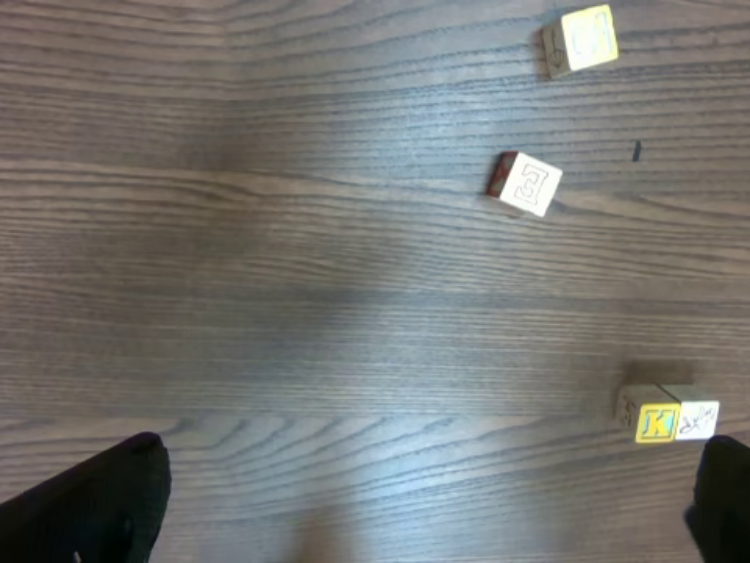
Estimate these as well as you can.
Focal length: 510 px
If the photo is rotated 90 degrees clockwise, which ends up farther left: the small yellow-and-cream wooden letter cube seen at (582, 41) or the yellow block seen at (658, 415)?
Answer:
The yellow block.
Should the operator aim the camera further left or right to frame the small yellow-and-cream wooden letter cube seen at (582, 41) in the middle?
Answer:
Right.
